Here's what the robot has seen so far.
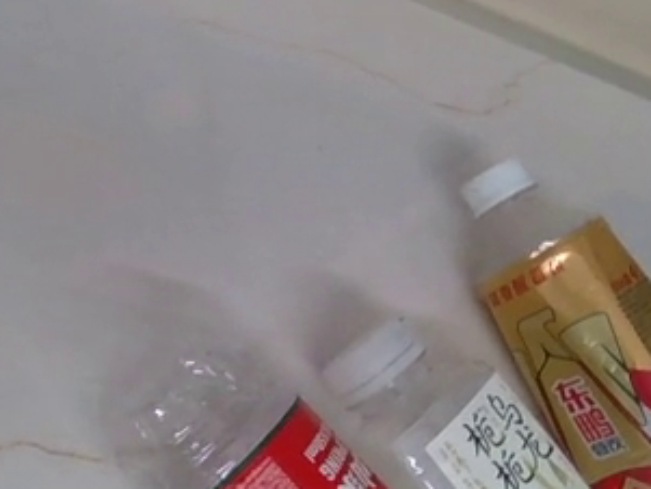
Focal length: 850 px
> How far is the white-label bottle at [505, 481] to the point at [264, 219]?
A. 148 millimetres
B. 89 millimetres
A. 148 millimetres
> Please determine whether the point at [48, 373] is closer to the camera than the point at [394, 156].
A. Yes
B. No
A. Yes
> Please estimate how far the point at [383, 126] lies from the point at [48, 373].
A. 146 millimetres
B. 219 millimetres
B. 219 millimetres
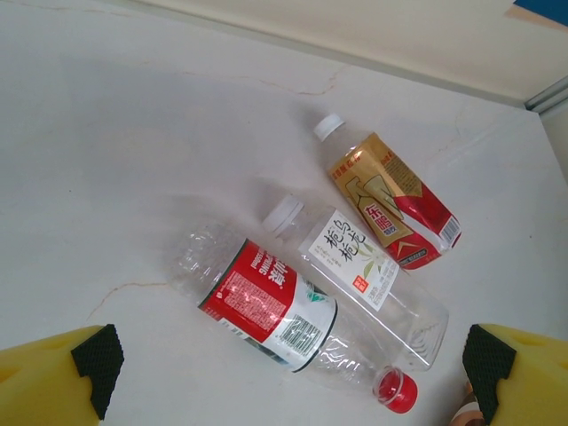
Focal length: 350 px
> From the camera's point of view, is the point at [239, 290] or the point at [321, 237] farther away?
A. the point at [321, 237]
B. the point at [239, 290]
A. the point at [321, 237]
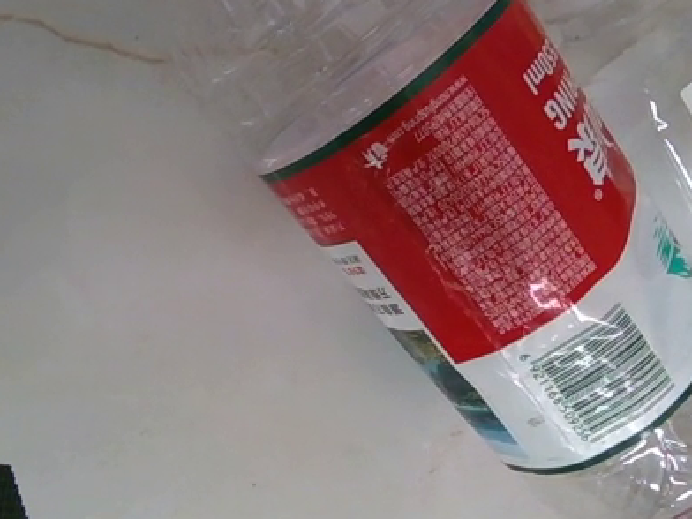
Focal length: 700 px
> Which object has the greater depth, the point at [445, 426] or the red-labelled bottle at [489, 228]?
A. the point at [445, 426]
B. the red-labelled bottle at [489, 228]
A. the point at [445, 426]
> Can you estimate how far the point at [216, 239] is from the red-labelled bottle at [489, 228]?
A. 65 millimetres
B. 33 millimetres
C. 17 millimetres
A. 65 millimetres
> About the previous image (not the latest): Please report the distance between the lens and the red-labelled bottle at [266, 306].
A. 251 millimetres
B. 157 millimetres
A. 251 millimetres
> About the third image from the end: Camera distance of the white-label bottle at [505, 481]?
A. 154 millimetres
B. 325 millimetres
B. 325 millimetres
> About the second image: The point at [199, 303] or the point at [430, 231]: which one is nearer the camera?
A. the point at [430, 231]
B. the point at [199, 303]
B. the point at [199, 303]
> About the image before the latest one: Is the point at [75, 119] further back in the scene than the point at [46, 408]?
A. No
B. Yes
B. Yes
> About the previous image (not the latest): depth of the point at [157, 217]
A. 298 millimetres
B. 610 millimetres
A. 298 millimetres
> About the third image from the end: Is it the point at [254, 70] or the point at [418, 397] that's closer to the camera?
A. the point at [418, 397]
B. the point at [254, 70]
A. the point at [418, 397]
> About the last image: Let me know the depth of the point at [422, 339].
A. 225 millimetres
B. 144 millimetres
B. 144 millimetres
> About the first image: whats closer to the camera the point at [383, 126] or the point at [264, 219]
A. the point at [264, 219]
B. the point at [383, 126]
A. the point at [264, 219]
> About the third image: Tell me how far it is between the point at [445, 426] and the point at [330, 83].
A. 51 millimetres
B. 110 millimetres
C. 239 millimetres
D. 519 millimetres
B. 110 millimetres
